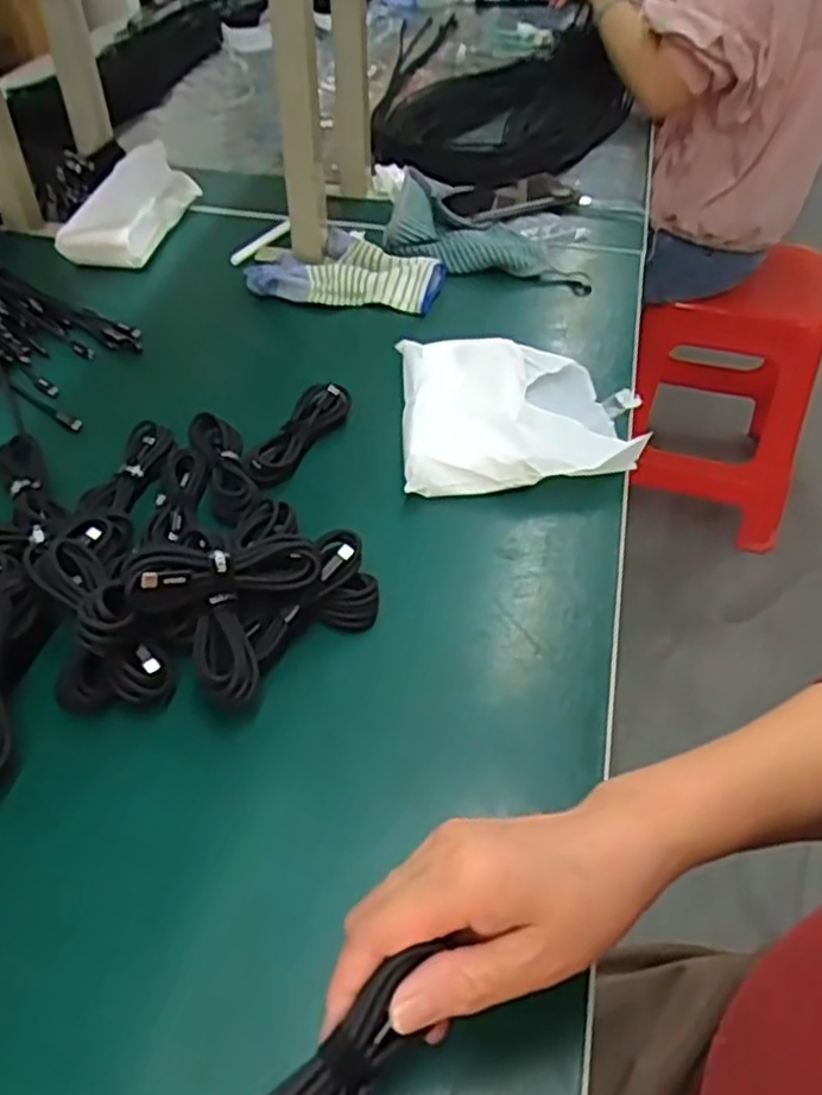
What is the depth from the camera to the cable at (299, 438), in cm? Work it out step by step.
Edges: (343, 387), (253, 480)
True span across the line of sight ≈ 9.8 cm
Span in pixels = √((343 − 253)² + (480 − 387)²) = 129 px
Focal length ≈ 810 px
Distance from the camera = focal length × true span / span in pixels = 810 × 9.8 / 129 = 61.5 cm
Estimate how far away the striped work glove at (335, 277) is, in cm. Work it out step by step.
Edges: (247, 268), (441, 289)
True span across the line of sight ≈ 18.9 cm
Span in pixels = √((441 − 247)² + (289 − 268)²) = 195 px
Distance from the camera = focal length × true span / span in pixels = 810 × 18.9 / 195 = 78.5 cm
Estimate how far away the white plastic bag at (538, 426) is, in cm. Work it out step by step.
Edges: (402, 449), (649, 434)
True span across the line of sight ≈ 19.3 cm
Span in pixels = √((649 − 402)² + (449 − 434)²) = 247 px
Distance from the camera = focal length × true span / span in pixels = 810 × 19.3 / 247 = 63.3 cm
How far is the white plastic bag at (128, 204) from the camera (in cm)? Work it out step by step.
Edges: (164, 146), (65, 258)
True span across the line of sight ≈ 15.7 cm
Span in pixels = √((164 − 65)² + (258 − 146)²) = 149 px
Distance from the camera = focal length × true span / span in pixels = 810 × 15.7 / 149 = 85.3 cm
